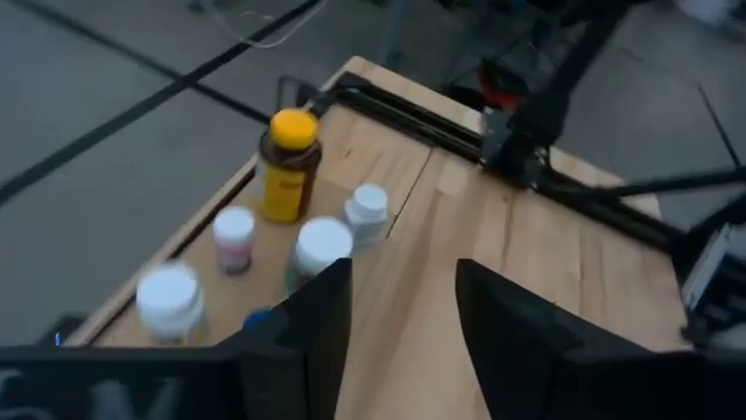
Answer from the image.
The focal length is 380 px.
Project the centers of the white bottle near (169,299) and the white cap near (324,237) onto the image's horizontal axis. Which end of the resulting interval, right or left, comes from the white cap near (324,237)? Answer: right
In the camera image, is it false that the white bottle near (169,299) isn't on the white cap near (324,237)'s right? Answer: no
